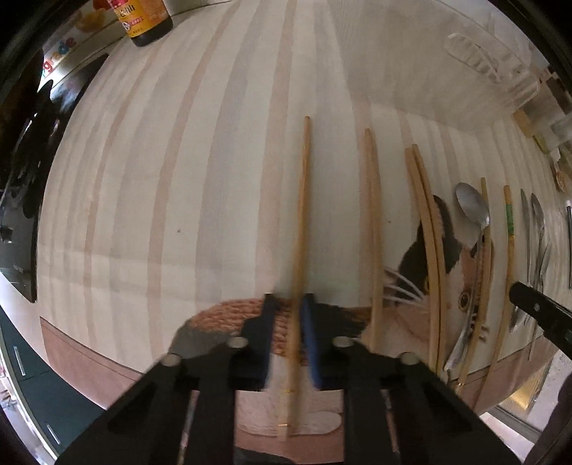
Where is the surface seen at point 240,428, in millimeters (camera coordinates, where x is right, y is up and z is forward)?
(-35, -138, 118)

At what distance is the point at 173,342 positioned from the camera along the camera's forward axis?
0.12 metres

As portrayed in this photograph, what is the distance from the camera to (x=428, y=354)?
0.12 m

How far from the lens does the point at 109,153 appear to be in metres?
0.14

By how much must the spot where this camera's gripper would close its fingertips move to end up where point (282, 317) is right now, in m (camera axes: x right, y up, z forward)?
(-0.003, -0.010, -0.005)

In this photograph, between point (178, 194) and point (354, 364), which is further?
point (178, 194)

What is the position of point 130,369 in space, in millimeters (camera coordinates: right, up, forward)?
(-128, -103, 122)

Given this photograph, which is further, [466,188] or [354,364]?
[466,188]

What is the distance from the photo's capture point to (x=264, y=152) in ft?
0.45

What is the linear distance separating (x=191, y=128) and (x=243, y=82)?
0.192 ft

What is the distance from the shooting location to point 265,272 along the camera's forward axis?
129 millimetres

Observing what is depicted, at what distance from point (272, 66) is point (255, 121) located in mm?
66

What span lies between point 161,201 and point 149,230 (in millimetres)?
22

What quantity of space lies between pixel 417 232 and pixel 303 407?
0.470ft

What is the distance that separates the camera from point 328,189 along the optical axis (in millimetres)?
133

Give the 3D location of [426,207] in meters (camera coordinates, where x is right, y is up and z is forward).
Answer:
(0.096, 0.025, 0.128)

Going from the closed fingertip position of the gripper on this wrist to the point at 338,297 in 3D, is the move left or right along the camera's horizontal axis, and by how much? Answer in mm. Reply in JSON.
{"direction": "right", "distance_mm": 31}

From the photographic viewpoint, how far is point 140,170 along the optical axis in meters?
0.14

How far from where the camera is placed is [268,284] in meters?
0.13

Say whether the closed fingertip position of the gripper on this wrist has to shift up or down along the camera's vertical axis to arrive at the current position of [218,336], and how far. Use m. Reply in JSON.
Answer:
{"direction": "down", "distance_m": 0.024}

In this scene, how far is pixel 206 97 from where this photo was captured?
0.14m

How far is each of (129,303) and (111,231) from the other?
0.192ft

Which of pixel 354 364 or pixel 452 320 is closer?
pixel 354 364

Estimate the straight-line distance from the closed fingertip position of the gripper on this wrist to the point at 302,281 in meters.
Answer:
0.02

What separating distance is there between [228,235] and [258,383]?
0.289 feet
